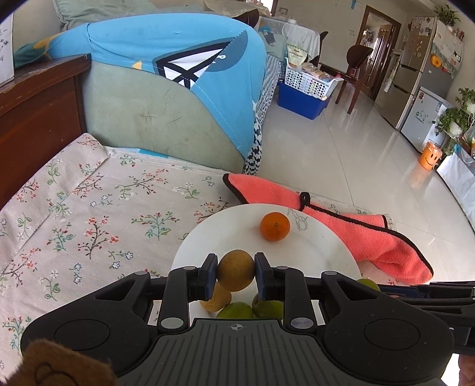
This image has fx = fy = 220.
Query: If the robot picked up the pink towel located at <356, 234>, which horizontal direction would it need to carry it to reach the blue cushion located at <166, 65>?
Result: Left.
Query: Is the blue cushion located at <166, 65> to the left or right of the white plate located at <314, 252> in the image?
Result: Left.
Query: Is the orange located at <274, 226> too wide to fit between gripper fingers opened all the way to 70 millimetres? Write 1 for yes and 0 for no.
Result: 0
Query: To place the blue cushion located at <166, 65> at the orange located at <274, 226>, which direction across the image would it travel, left or right?
Result: Right.
Query: which direction does the brown-yellow round fruit located at <236, 270> need to be dragged to reach the white plate located at <314, 252>, right or left?
Result: Right.
Query: When the pink towel located at <356, 234> is moved over to the brown-yellow round fruit located at <236, 270>, does it end up farther from the camera or closer to it?
Result: Closer.
Query: So to get the brown-yellow round fruit located at <236, 270> to the white plate located at <314, 252>, are we moving it closer to the camera or farther from the camera?
Result: Farther.
Query: i need to know: does the blue cushion located at <166, 65> go farther from the camera or closer to the camera when it's moved to the brown-yellow round fruit located at <236, 270>?
Result: Closer.
